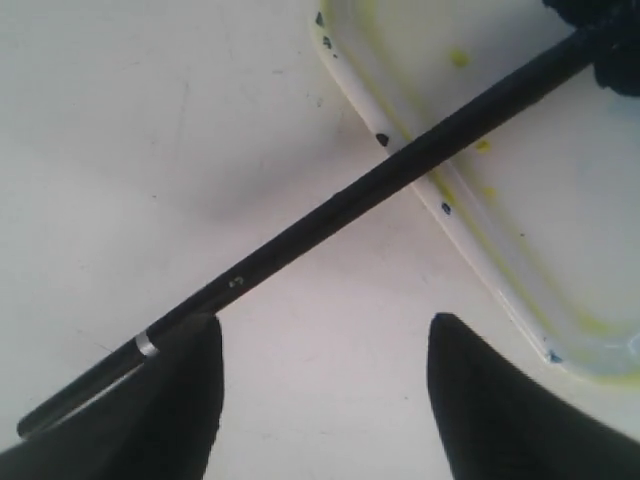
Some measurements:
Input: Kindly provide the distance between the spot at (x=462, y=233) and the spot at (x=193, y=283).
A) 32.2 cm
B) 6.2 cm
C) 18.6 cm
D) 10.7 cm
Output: D)
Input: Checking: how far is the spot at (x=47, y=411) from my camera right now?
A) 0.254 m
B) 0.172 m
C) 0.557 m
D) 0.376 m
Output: B)
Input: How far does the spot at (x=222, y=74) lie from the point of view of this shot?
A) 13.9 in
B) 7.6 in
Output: B)
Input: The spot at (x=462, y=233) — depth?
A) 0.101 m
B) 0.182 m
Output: B)
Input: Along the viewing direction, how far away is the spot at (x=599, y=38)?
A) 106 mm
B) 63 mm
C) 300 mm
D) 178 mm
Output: D)
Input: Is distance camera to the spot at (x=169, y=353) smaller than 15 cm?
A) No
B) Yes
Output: B)
